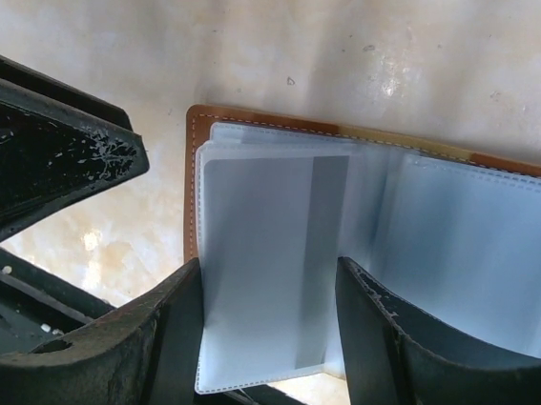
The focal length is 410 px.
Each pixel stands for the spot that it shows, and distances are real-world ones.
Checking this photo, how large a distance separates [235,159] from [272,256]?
0.118 ft

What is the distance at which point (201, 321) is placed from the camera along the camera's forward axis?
0.434 ft

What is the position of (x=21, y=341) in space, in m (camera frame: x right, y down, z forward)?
(-0.153, 0.086, 0.255)

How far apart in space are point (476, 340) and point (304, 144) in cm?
7.9

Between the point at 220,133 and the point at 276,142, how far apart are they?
2.3 cm

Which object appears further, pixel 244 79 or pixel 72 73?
pixel 72 73

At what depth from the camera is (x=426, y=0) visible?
0.400ft

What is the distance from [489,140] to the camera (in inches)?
4.97

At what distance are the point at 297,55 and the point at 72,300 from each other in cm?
18.4

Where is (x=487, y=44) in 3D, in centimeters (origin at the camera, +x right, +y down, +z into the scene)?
(6.4, -4.7, 11.9)

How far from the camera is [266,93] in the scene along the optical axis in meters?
0.15

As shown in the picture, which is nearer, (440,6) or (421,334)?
(421,334)

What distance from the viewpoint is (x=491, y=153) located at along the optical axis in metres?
0.13

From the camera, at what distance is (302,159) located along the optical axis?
13.2 cm

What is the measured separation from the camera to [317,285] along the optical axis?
148mm

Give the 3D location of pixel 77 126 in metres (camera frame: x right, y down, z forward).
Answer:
(-0.050, -0.020, 0.109)

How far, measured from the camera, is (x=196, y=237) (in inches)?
6.97

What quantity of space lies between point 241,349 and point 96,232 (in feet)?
0.33

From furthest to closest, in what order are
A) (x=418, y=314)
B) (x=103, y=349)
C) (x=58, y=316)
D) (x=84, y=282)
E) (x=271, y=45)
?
(x=58, y=316) → (x=84, y=282) → (x=271, y=45) → (x=418, y=314) → (x=103, y=349)

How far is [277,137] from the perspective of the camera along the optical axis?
0.477 feet

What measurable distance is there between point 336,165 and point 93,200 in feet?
0.40

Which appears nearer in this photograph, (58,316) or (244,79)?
(244,79)

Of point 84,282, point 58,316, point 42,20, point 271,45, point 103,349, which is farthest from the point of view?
point 58,316
